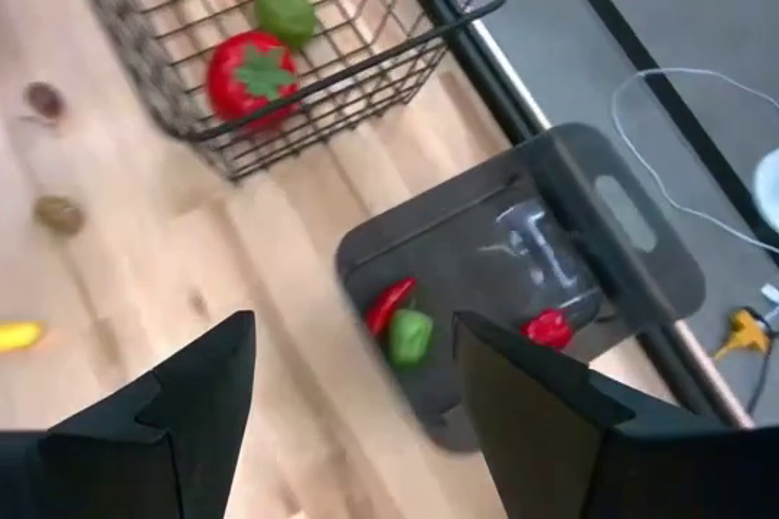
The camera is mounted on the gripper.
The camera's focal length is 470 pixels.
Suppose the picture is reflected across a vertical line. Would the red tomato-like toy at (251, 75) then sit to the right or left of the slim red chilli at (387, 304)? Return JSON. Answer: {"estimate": "right"}
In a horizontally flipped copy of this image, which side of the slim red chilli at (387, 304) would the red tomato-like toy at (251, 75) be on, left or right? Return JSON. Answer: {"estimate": "right"}
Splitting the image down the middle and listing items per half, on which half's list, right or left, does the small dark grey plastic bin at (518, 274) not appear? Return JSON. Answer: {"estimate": "left"}
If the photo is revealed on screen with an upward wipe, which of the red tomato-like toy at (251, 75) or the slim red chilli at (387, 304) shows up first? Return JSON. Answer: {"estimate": "the slim red chilli"}
